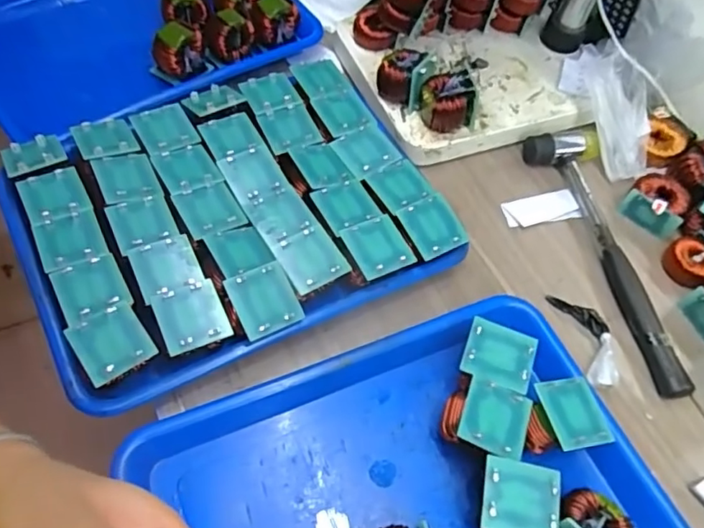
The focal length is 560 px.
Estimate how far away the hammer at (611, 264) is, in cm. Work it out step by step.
Edges: (545, 133), (693, 389)
Physical size parallel to the image plane ≈ 25.8 cm
Apparent size = √((693 - 545)² + (389 - 133)²) = 296 px
Depth = focal length · physical size / apparent size = 560 · 25.8 / 296 = 48.8 cm
